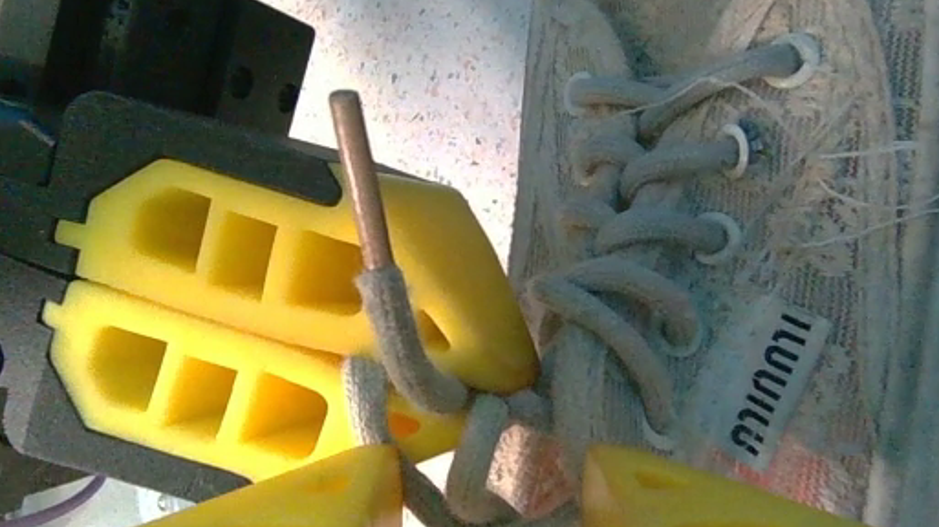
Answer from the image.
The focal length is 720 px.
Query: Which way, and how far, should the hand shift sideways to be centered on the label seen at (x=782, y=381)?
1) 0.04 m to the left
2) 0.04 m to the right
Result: 2
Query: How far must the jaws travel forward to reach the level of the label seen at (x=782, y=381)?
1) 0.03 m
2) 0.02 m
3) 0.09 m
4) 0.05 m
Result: 2
